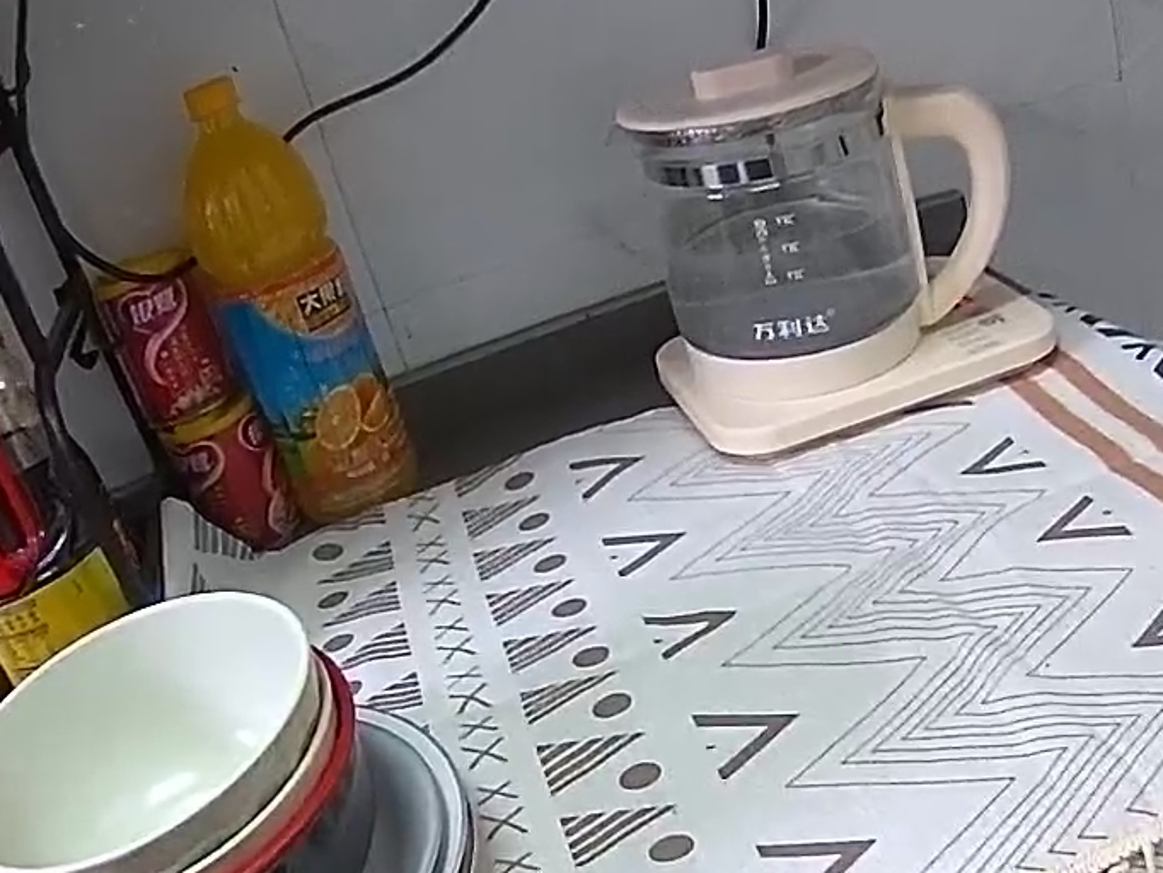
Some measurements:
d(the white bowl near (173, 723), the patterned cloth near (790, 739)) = 26 centimeters
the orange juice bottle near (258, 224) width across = 8 centimeters
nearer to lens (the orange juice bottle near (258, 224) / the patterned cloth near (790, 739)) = The patterned cloth
